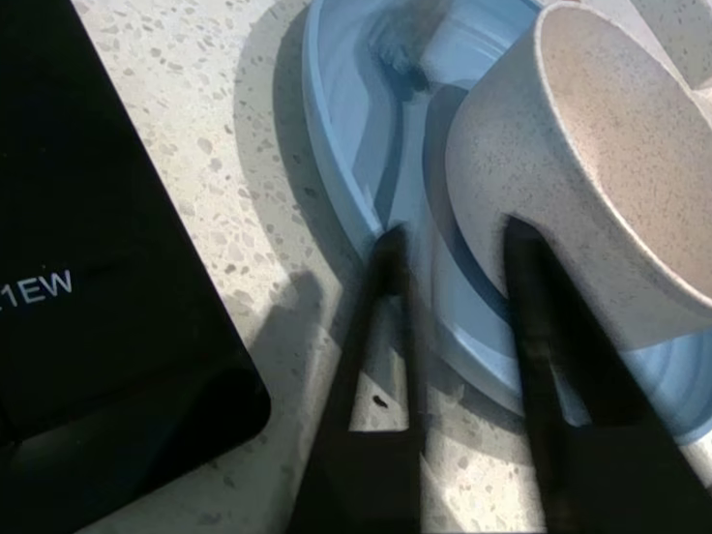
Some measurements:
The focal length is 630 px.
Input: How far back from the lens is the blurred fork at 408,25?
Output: 233 mm
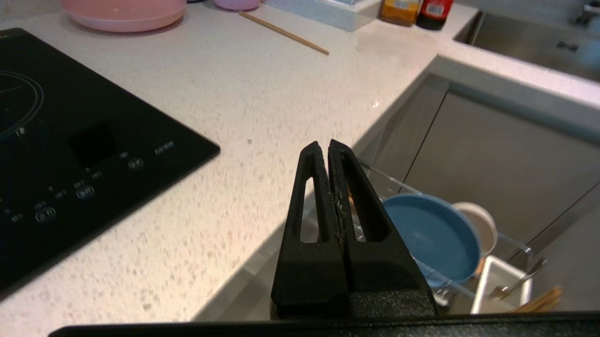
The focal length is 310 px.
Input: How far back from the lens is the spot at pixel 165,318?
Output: 196 mm
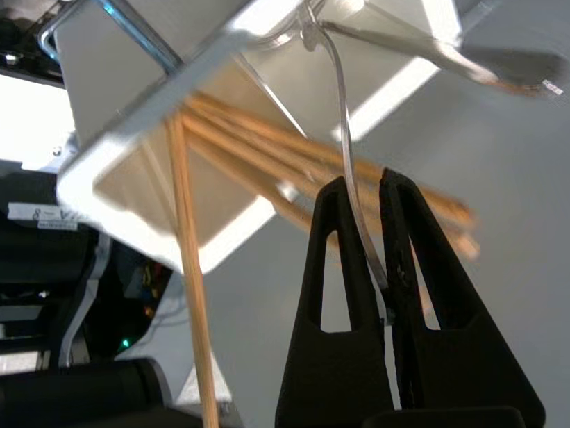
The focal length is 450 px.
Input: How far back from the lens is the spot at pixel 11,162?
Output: 481 mm
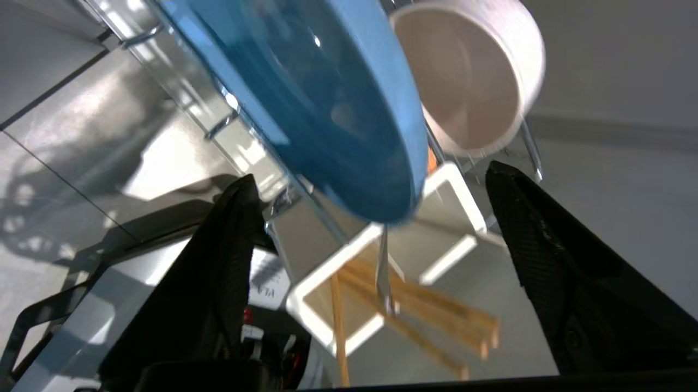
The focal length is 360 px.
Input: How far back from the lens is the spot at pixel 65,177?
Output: 660 mm
